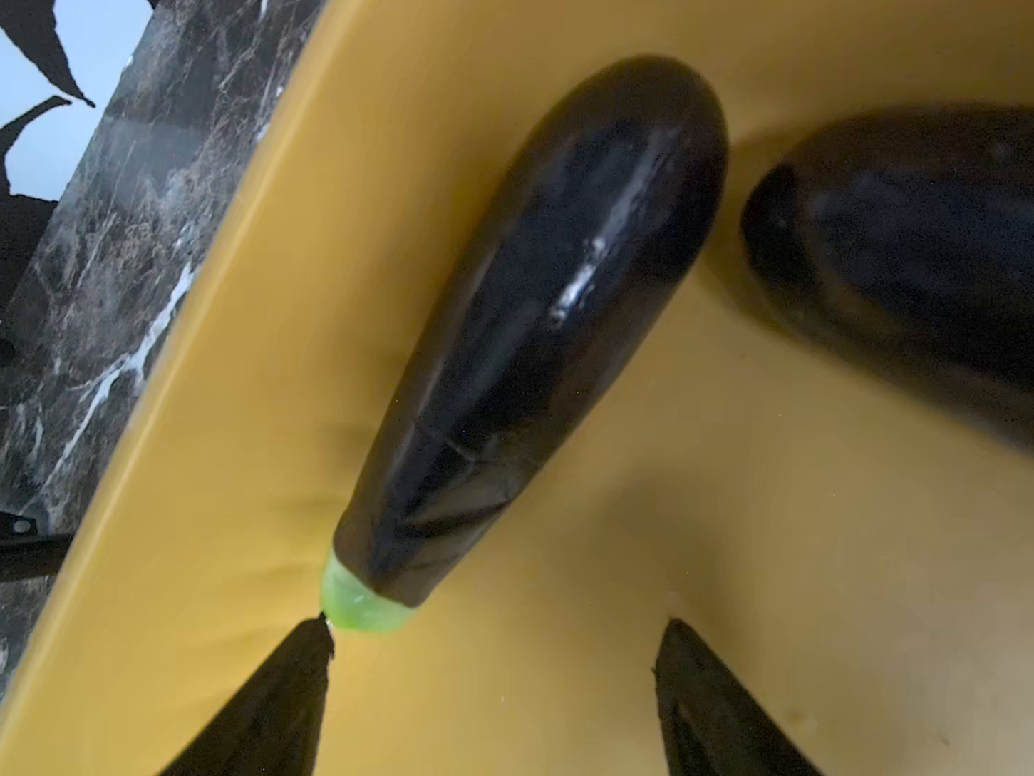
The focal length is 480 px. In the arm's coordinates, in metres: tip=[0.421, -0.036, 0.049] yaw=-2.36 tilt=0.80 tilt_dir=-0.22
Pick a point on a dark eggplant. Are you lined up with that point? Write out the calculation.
Dark eggplant: at (963, 242)
Spot straight below the gripper: (551, 594)
Gap right in the image ~ 0.077 m
Gap up in the image ~ 0.062 m
Image right, in the arm's axes = (cos(yaw), sin(yaw)) = (cos(-2.36), sin(-2.36)) = (-0.710, -0.704)
Image up, in the arm's axes = (-sin(yaw), cos(yaw)) = (0.704, -0.710)
Move = gap right * image right + gap up * image up = 0.077 * (-0.710, -0.704) + 0.062 * (0.704, -0.710) = (-0.011, -0.098) m
Target = tip + move = (0.421, -0.036) + (-0.011, -0.098) = (0.410, -0.134) m
Length of the move = sqrt((-0.011)**2 + (-0.098)**2) = 0.099 m
Lined up (within 0.02 m)? 0.099 >= 0.02, so no
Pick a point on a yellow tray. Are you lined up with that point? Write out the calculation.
Yellow tray: at (934, 595)
Spot straight below the gripper: (551, 594)
Gap right in the image ~ 0.076 m
Gap up in the image ~ 0.009 m
Image right, in the arm's axes = (cos(yaw), sin(yaw)) = (cos(-2.36), sin(-2.36)) = (-0.710, -0.704)
Image up, in the arm's axes = (-sin(yaw), cos(yaw)) = (0.704, -0.710)
Move = gap right * image right + gap up * image up = 0.076 * (-0.710, -0.704) + 0.009 * (0.704, -0.710) = (-0.048, -0.060) m
Target = tip + move = (0.421, -0.036) + (-0.048, -0.060) = (0.373, -0.096) m
Length of the move = sqrt((-0.048)**2 + (-0.060)**2) = 0.077 m
Lined up (within 0.02 m)? 0.077 >= 0.02, so no
